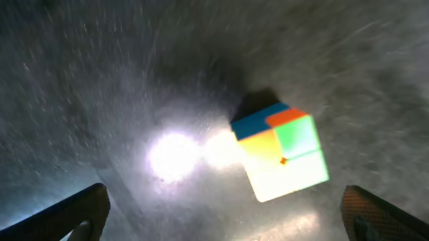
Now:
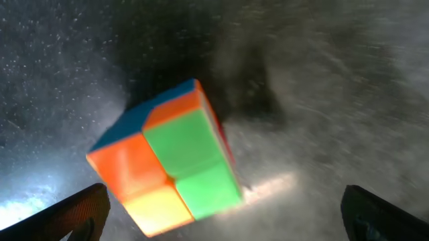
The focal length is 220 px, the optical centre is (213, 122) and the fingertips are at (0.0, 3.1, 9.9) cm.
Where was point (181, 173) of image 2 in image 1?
[291, 156]
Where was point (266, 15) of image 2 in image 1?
[330, 62]
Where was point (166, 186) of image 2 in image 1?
[280, 164]
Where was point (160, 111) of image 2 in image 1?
[277, 117]
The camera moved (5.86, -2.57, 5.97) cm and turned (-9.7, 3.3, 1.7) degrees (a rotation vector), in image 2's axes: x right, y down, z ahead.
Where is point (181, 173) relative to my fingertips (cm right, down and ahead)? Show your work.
In image 1: (291, 156)
Lens distortion: small
With the camera's turn undone = (291, 156) rotated by (9.7, -3.3, -1.7) degrees = (277, 116)
Disparity in x = 277 - 181 = 96 px
Pixels from centre = 277 - 213 = 64 px
Depth = (focal length * move right - pixels from centre * move ahead) / disparity = (220 * 5.86 - 64 * 5.97) / 96 = (1289.2 - 382.08) / 96 = 907.12 / 96 = 9.4 cm
Right of the camera = (x - centre x) * depth / focal length = (181 - 213) * 9.4 / 220 = -1.4 cm
Down from the camera = (y - centre y) * depth / focal length = (173 - 122) * 9.4 / 220 = 2.2 cm
Offset = (right, down, depth) - fingertips = (-1.4, 2.2, 9.4) - (0.0, 3.1, 9.9) = (-1.4, -0.9, -0.5) cm
Between the fingers? yes
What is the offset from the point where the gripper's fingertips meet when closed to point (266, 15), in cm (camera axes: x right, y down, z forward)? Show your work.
In image 1: (330, 62)
Lens distortion: small
With the camera's turn undone = (330, 62) rotated by (9.7, -3.3, -1.7) degrees = (319, 19)
Disparity in x = 319 - 266 = 53 px
Pixels from centre = 319 - 213 = 106 px
Depth = (focal length * move right - pixels from centre * move ahead) / disparity = (220 * 5.86 - 106 * 5.97) / 53 = (1289.2 - 632.82) / 53 = 656.38 / 53 = 12.4 cm
Right of the camera = (x - centre x) * depth / focal length = (266 - 213) * 12.4 / 220 = 3.0 cm
Down from the camera = (y - centre y) * depth / focal length = (15 - 122) * 12.4 / 220 = -6.0 cm
Offset = (right, down, depth) - fingertips = (3.0, -6.0, 12.4) - (0.0, 3.1, 9.9) = (3.0, -9.1, 2.5) cm
Between the fingers? no
